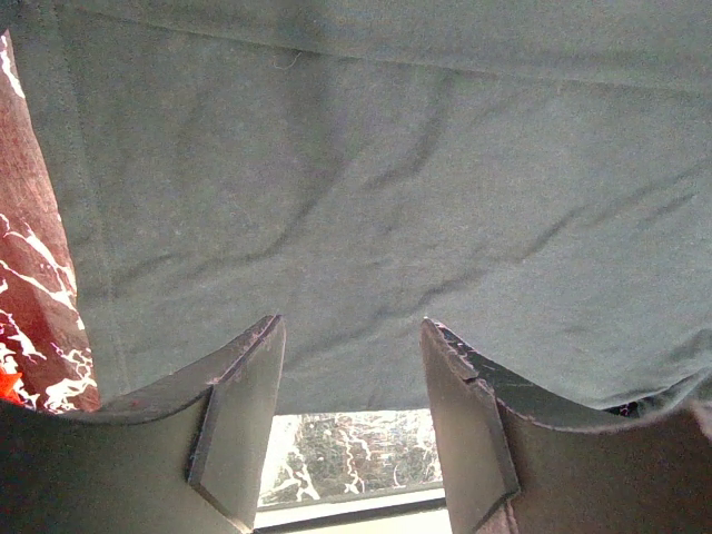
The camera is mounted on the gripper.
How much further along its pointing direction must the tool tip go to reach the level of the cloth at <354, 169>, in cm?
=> 10.6 centimeters
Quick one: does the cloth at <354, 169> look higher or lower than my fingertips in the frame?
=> higher
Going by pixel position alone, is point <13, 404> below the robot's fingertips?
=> yes
